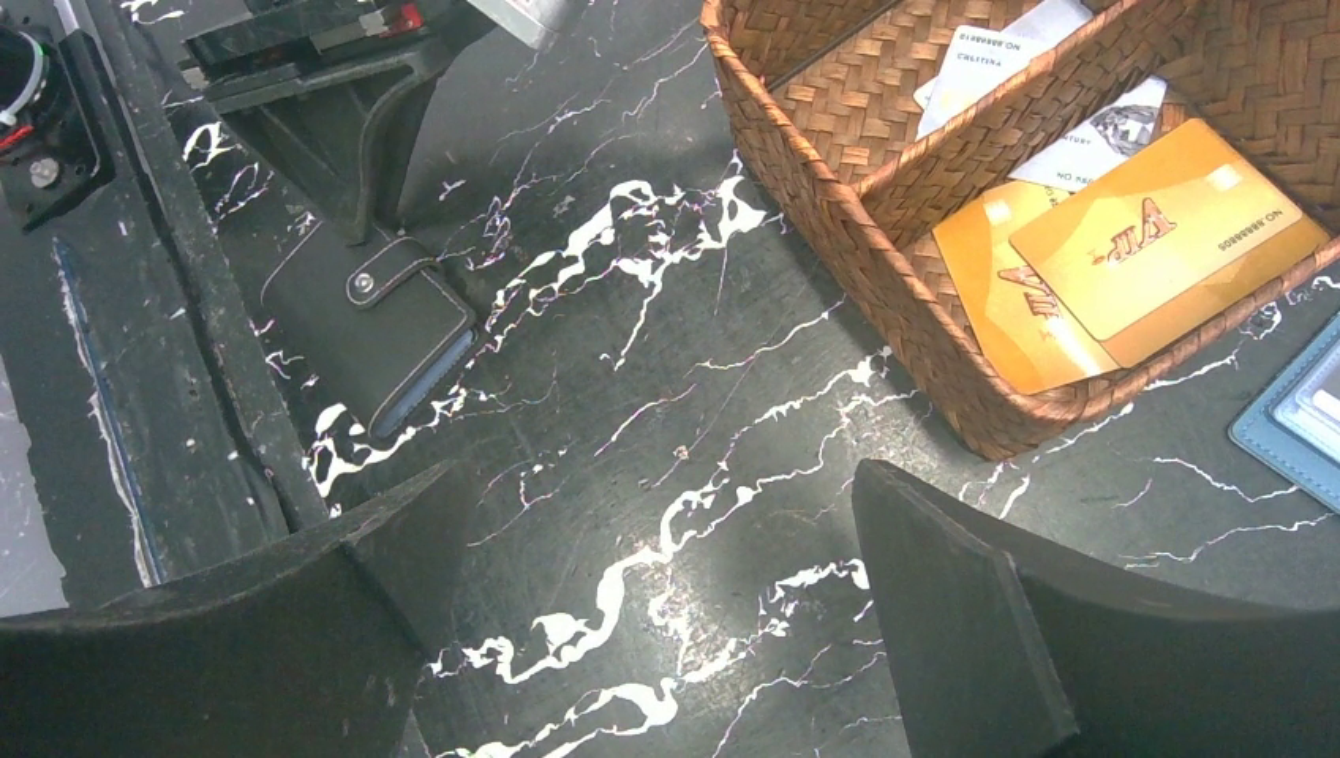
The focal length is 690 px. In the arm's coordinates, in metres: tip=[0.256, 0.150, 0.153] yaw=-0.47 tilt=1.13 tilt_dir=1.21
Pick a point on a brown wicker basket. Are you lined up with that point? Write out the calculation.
Brown wicker basket: at (868, 185)
Going straight down, the gripper lands at: (741, 511)
Gap right in the image: about 0.054 m
Gap up in the image: about 0.093 m
Image right, in the arm's axes = (cos(yaw), sin(yaw)) = (cos(-0.47), sin(-0.47)) = (0.892, -0.453)
Image up, in the arm's axes = (-sin(yaw), cos(yaw)) = (0.453, 0.892)
Move = gap right * image right + gap up * image up = 0.054 * (0.892, -0.453) + 0.093 * (0.453, 0.892) = (0.090, 0.058) m
Goal = tip + move = (0.256, 0.150) + (0.090, 0.058) = (0.346, 0.208) m
Distance to move = sqrt(0.090^2 + 0.058^2) = 0.107 m
Lined up (within 0.02 m)? 0.107 >= 0.02, so no
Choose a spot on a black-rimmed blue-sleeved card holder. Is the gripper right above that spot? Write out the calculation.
Black-rimmed blue-sleeved card holder: at (1287, 427)
Going straight down, the gripper lands at: (741, 511)
Gap right in the image: about 0.192 m
Gap up in the image: about 0.022 m
Image right, in the arm's axes = (cos(yaw), sin(yaw)) = (cos(-0.47), sin(-0.47)) = (0.892, -0.453)
Image up, in the arm's axes = (-sin(yaw), cos(yaw)) = (0.453, 0.892)
Move = gap right * image right + gap up * image up = 0.192 * (0.892, -0.453) + 0.022 * (0.453, 0.892) = (0.181, -0.067) m
Goal = tip + move = (0.256, 0.150) + (0.181, -0.067) = (0.437, 0.083) m
Distance to move = sqrt(0.181^2 + (-0.067)^2) = 0.193 m
Lined up (within 0.02 m)? 0.193 >= 0.02, so no
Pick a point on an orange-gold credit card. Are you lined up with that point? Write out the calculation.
Orange-gold credit card: at (1184, 206)
Going straight down, the gripper lands at: (741, 511)
Gap right in the image: about 0.175 m
Gap up in the image: about 0.109 m
Image right, in the arm's axes = (cos(yaw), sin(yaw)) = (cos(-0.47), sin(-0.47)) = (0.892, -0.453)
Image up, in the arm's axes = (-sin(yaw), cos(yaw)) = (0.453, 0.892)
Move = gap right * image right + gap up * image up = 0.175 * (0.892, -0.453) + 0.109 * (0.453, 0.892) = (0.205, 0.018) m
Goal = tip + move = (0.256, 0.150) + (0.205, 0.018) = (0.461, 0.168) m
Distance to move = sqrt(0.205^2 + 0.018^2) = 0.206 m
Lined up (within 0.02 m)? 0.206 >= 0.02, so no
